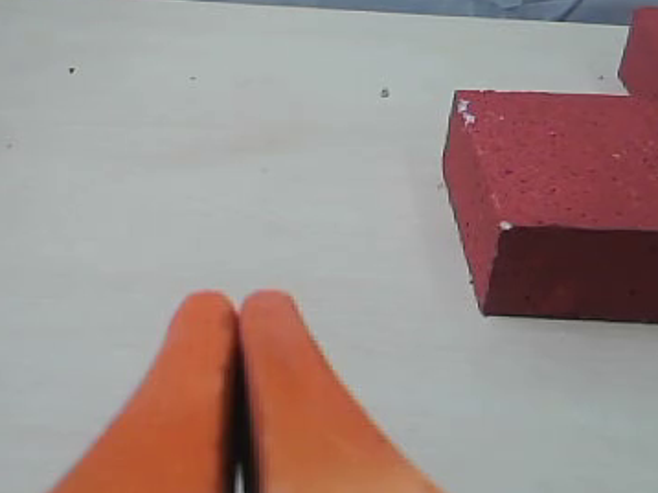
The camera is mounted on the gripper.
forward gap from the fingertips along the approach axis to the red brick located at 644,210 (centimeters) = 24.8
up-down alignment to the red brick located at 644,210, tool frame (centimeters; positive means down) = 9.8
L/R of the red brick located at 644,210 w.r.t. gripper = right
